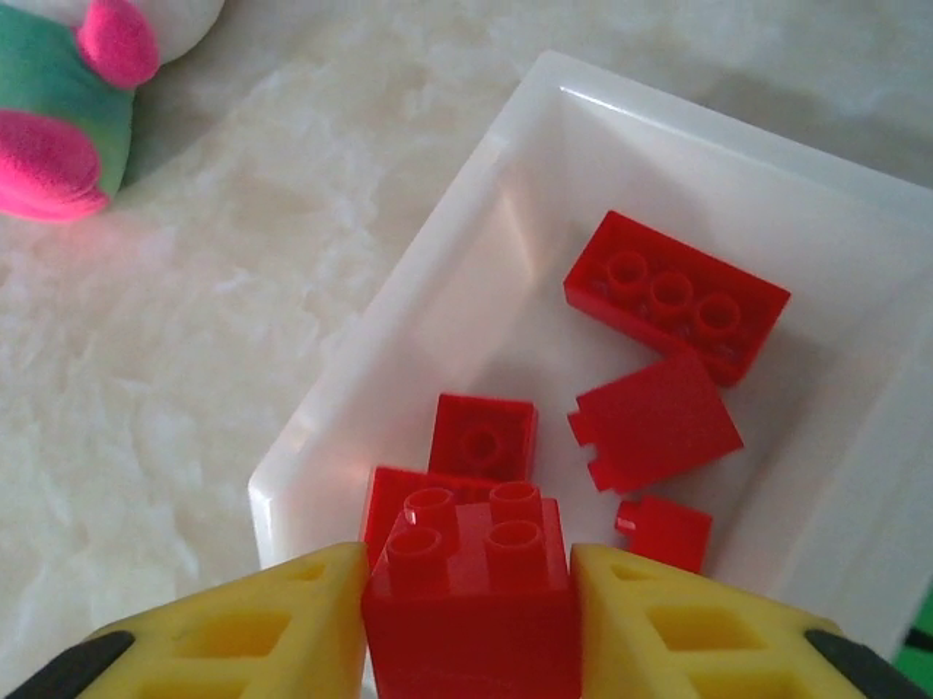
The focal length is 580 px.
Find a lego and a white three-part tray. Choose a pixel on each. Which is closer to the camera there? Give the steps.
Lego: pixel (639, 280), depth ≈ 18.8 cm
White three-part tray: pixel (821, 508), depth ≈ 11.4 cm
Compare the depths: 11.4 < 18.8
Answer: white three-part tray
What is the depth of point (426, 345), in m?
0.160
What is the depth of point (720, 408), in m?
0.163
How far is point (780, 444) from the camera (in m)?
0.184
